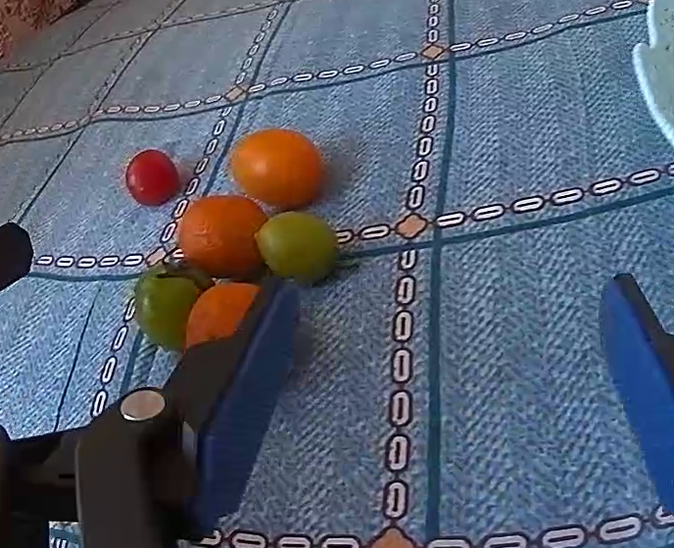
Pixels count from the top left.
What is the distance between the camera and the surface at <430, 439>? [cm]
Roughly 18.3 centimeters.
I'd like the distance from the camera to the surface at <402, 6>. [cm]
Roughly 36.1 centimeters.
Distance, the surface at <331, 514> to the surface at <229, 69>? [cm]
Roughly 30.0 centimeters.
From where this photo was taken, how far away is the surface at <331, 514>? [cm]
Roughly 17.7 centimeters.
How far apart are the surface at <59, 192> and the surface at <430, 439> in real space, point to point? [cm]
Roughly 27.4 centimeters.
